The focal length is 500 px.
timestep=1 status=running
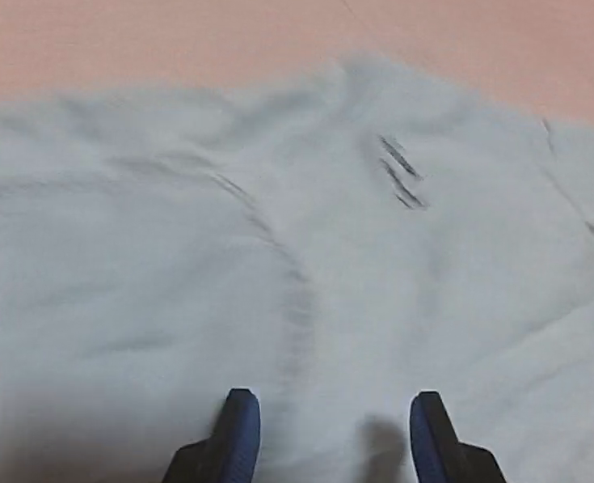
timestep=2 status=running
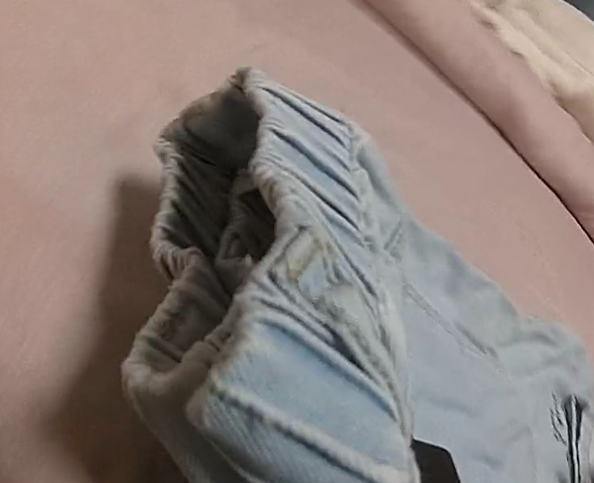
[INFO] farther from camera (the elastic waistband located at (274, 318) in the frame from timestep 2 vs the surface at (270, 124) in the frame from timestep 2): The surface at (270, 124) in the frame from timestep 2
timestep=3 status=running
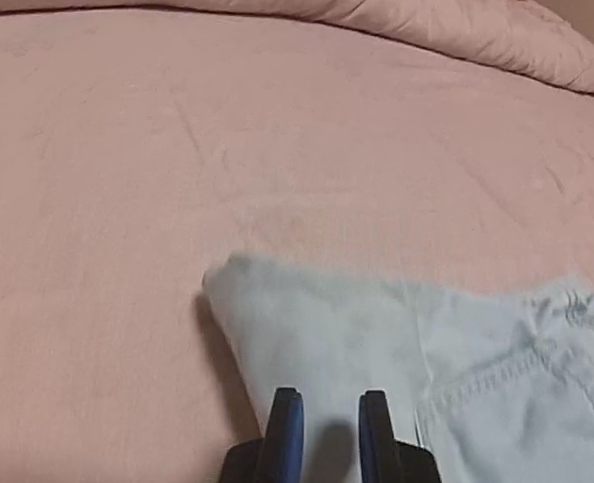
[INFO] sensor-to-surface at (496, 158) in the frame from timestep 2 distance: 50.8 cm
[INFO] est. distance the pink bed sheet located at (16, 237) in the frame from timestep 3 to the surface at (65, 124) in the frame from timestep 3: 9.4 cm
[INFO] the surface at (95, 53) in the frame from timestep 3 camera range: 33.2 cm
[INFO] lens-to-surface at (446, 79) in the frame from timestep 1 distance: 27.2 cm
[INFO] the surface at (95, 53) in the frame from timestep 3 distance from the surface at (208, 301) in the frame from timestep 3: 24.7 cm
